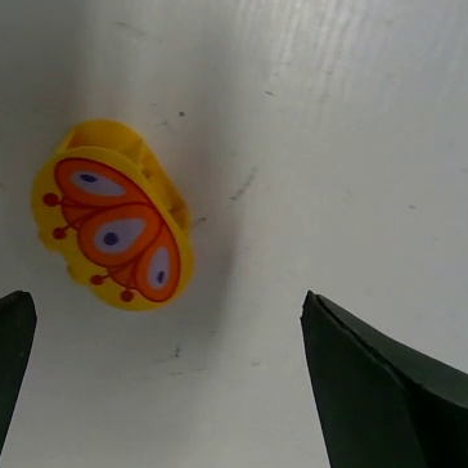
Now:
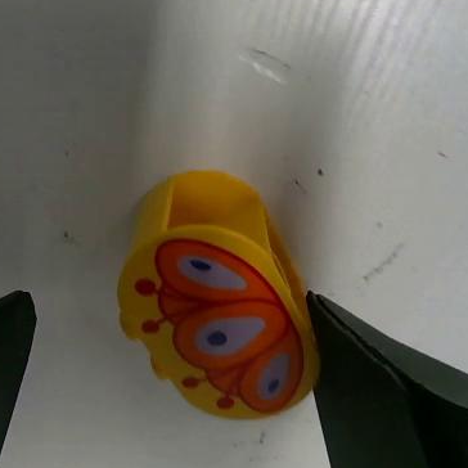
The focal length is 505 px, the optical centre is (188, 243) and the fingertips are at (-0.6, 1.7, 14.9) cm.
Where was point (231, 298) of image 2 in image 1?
[115, 203]
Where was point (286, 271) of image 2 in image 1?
[167, 194]
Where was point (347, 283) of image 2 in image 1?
[219, 204]
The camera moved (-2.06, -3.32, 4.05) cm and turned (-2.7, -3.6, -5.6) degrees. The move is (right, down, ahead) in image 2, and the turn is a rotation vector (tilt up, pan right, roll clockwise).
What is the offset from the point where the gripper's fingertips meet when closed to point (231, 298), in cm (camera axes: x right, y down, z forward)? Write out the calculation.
Match in image 1: (115, 203)
Lens distortion: small
Corrected for the turn = (115, 203) rotated by (2.7, 3.6, 5.6) degrees = (152, 174)
Parallax in y = 174 - 298 = -124 px
Pixels from centre = 174 - 243 = -69 px
Depth = (focal length * move down - pixels from centre * move ahead) / parallax = (505 * (-3.32) - (-69) * 4.05) / (-124) = (-1676.6 - (-279.45)) / (-124) = -1397.15 / (-124) = 11.3 cm
Right of the camera = (x - centre x) * depth / focal length = (231 - 188) * 11.3 / 505 = 1.0 cm
Down from the camera = (y - centre y) * depth / focal length = (298 - 243) * 11.3 / 505 = 1.2 cm
From the fingertips = (right, down, depth) - fingertips = (1.0, 1.2, 11.3) - (-0.6, 1.7, 14.9) = (1.6, -0.5, -3.6) cm
Is that point where the fingertips would close? no
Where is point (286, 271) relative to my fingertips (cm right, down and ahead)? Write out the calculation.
Match in image 1: (167, 194)
Lens distortion: small
Corrected for the turn = (167, 194) rotated by (2.7, 3.6, 5.6) degrees = (205, 170)
Parallax in y = 170 - 271 = -101 px
Pixels from centre = 170 - 243 = -73 px
Depth = (focal length * move down - pixels from centre * move ahead) / parallax = (505 * (-3.32) - (-73) * 4.05) / (-101) = (-1676.6 - (-295.65)) / (-101) = -1380.95 / (-101) = 13.7 cm
Right of the camera = (x - centre x) * depth / focal length = (286 - 188) * 13.7 / 505 = 2.7 cm
Down from the camera = (y - centre y) * depth / focal length = (271 - 243) * 13.7 / 505 = 0.8 cm
From the fingertips = (right, down, depth) - fingertips = (2.7, 0.8, 13.7) - (-0.6, 1.7, 14.9) = (3.3, -0.9, -1.2) cm
Is that point where the fingertips would close? maybe
